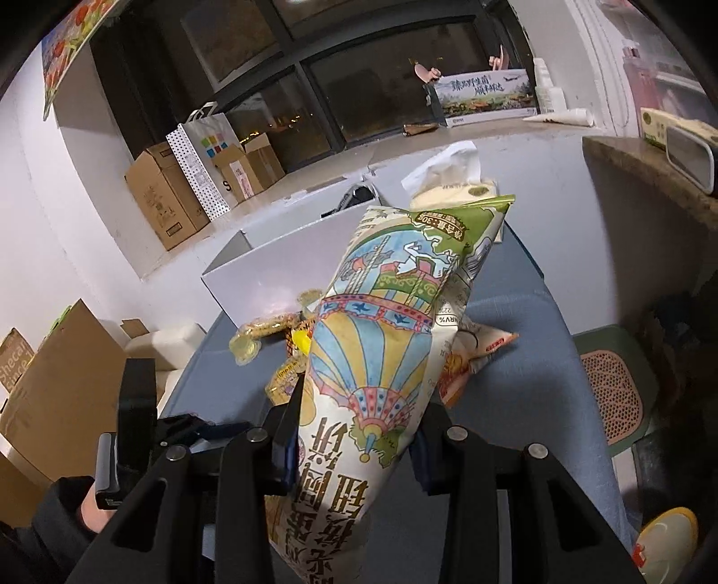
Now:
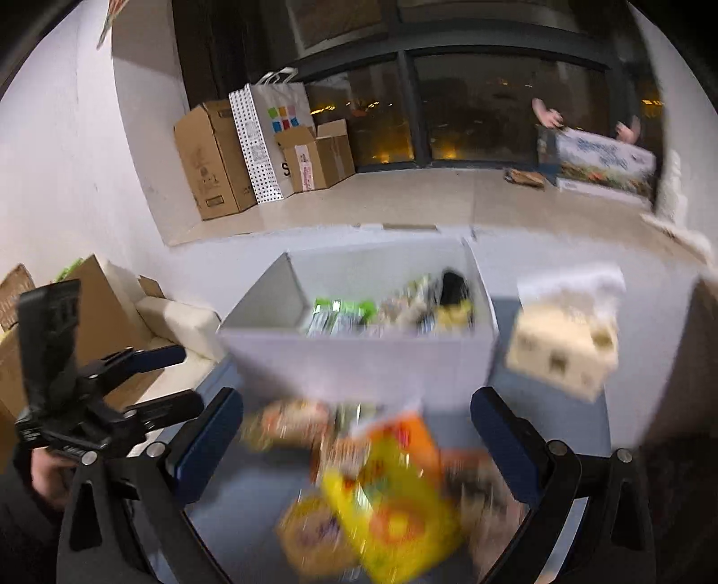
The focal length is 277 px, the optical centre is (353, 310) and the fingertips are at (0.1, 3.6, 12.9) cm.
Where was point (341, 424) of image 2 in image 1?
[304, 313]
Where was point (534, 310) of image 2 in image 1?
[420, 193]
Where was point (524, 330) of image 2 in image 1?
[415, 208]
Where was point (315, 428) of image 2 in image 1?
[283, 315]
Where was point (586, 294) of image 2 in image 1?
[451, 166]
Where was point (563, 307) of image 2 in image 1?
[443, 185]
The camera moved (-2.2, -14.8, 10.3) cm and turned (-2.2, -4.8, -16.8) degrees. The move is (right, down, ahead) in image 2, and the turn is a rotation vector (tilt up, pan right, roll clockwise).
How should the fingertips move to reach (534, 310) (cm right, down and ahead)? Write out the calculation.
Same point in image 1: (420, 193)
Lens distortion: too large to triangulate
Depth by eye ≈ 26.1 cm
Right of the camera ≈ 20.2 cm
Down from the camera ≈ -0.1 cm
Offset = (right, down, depth) − fingertips = (20.2, -0.1, 26.1) − (0.1, 3.6, 12.9) = (20.1, -3.7, 13.2) cm
If I closed now, would that point be between the fingertips? no
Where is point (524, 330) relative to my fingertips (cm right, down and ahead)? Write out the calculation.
Same point in image 1: (415, 208)
Lens distortion: too large to triangulate
Depth by eye ≈ 25.9 cm
Right of the camera ≈ 18.5 cm
Down from the camera ≈ 2.2 cm
Offset = (right, down, depth) − fingertips = (18.5, 2.2, 25.9) − (0.1, 3.6, 12.9) = (18.4, -1.4, 13.0) cm
If I closed now, would that point be between the fingertips? no
